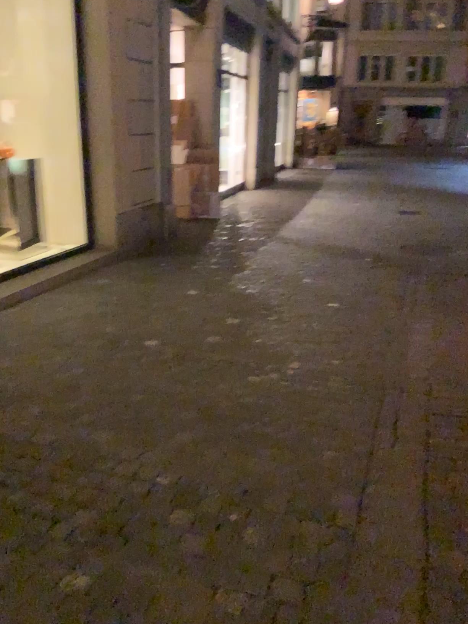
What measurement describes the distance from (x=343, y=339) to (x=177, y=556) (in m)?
2.41

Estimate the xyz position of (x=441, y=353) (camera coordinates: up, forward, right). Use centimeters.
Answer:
(-27, 403, 136)

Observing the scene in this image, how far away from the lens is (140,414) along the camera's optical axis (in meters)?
3.01

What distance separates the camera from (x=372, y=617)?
1.84 m

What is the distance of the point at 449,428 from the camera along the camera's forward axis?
3.01 meters

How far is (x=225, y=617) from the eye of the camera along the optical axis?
5.92ft

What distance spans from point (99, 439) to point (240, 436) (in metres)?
0.65

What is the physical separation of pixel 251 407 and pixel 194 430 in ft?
1.27

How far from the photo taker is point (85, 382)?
332cm

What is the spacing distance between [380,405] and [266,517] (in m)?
1.20

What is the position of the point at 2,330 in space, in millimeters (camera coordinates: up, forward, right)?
(-125, 3995, -1535)

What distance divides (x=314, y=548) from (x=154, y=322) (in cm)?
248

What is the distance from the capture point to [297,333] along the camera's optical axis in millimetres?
4235

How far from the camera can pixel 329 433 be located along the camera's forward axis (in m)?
2.92

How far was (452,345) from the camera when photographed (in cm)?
420

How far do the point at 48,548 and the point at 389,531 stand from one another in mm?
1206

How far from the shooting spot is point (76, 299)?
4.74 meters

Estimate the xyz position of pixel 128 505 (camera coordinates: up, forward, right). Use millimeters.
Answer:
(-732, 2289, -399)
